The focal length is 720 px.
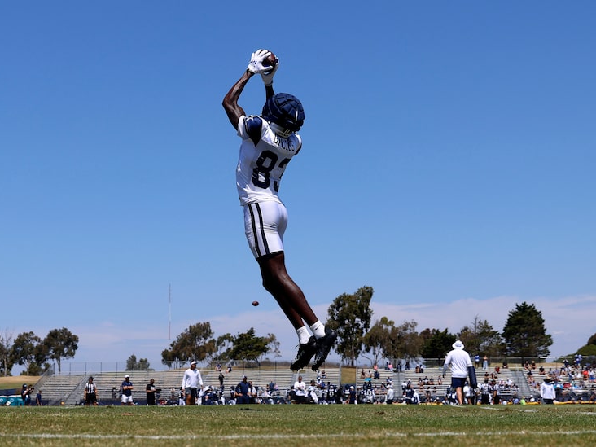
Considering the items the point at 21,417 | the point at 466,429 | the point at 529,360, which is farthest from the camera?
the point at 529,360

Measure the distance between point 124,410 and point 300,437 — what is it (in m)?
6.17

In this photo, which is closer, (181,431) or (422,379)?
(181,431)

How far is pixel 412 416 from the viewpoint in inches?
314

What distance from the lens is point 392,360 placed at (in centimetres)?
5224

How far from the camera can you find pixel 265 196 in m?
8.54

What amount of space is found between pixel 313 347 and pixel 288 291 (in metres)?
0.72

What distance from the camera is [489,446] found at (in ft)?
14.5

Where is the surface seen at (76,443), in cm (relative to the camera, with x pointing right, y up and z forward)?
(-141, -141, 460)

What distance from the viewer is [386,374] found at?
52.2 meters

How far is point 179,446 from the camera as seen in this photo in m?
4.39

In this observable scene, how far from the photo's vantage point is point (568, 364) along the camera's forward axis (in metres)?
51.7

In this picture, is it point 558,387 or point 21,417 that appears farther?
point 558,387

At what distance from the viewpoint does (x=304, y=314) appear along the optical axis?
325 inches

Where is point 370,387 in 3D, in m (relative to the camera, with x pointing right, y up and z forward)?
(4.48, -10.07, 44.49)

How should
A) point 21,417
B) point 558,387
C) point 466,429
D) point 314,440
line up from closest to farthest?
point 314,440
point 466,429
point 21,417
point 558,387

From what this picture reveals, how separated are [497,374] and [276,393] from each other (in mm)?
15549

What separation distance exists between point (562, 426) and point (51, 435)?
409 cm

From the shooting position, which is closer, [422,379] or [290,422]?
[290,422]

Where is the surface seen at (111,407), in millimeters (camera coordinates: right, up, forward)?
(-3467, -3428, 13415)

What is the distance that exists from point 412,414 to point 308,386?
3502 cm

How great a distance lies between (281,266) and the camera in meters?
8.33

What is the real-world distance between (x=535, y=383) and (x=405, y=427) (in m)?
46.9
